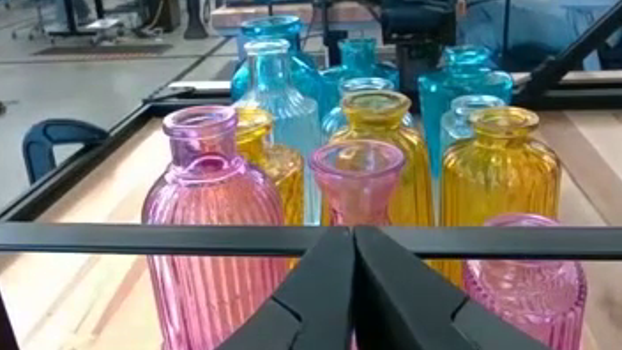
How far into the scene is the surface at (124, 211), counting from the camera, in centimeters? 53.6 cm
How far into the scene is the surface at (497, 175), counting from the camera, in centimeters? 28.3 cm
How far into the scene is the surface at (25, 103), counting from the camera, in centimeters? 398.5 cm
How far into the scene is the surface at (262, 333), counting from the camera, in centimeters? 6.4 cm
